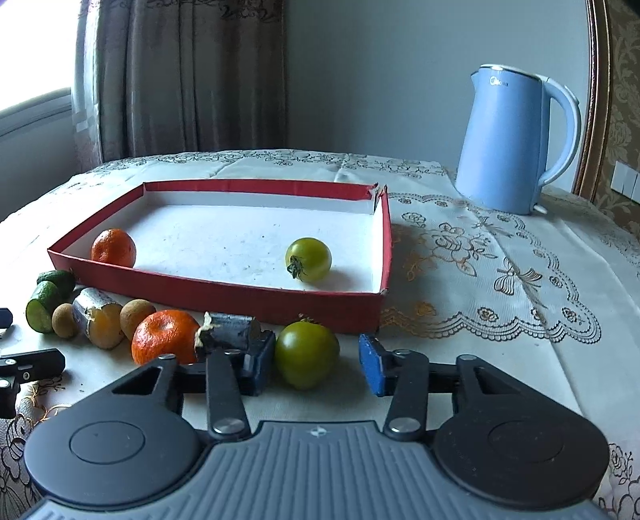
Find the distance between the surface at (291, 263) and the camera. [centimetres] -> around 22.0 cm
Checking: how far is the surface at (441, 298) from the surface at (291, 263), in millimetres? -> around 121 mm
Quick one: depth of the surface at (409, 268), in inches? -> around 10.2 in
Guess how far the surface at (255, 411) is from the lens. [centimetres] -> around 14.0 cm
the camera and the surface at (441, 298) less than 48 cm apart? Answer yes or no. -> yes
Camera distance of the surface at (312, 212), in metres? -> around 0.337 m
